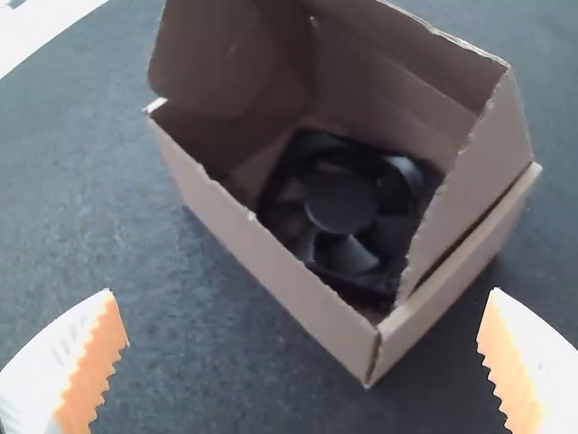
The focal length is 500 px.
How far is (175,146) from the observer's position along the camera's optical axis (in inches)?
9.59

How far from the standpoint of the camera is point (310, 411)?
0.835 ft

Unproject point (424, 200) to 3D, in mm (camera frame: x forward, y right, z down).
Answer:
(299, 79, -17)

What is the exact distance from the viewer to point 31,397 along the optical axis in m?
0.09

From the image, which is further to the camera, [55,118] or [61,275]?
[55,118]

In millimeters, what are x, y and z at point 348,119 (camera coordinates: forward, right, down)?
(347, 37, -77)

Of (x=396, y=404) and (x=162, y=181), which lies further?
(x=162, y=181)

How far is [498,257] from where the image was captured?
300 millimetres

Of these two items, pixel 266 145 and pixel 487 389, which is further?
pixel 266 145

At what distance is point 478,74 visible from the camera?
21.4 cm

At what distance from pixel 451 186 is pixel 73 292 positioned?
0.25 m

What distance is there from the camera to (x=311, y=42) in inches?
12.19

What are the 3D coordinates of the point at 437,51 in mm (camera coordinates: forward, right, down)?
(225, 70, -87)

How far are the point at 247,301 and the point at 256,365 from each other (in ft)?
0.13

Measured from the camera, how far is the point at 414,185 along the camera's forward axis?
0.30 m

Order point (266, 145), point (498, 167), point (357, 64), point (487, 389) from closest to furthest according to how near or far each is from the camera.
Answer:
point (498, 167) → point (487, 389) → point (357, 64) → point (266, 145)

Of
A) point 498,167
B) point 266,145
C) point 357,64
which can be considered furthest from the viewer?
point 266,145

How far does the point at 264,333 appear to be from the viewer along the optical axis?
28.1cm

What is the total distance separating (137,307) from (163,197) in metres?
0.08

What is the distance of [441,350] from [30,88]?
444 mm

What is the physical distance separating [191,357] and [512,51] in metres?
0.40

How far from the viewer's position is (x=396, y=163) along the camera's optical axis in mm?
302

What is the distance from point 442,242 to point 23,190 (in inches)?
12.77
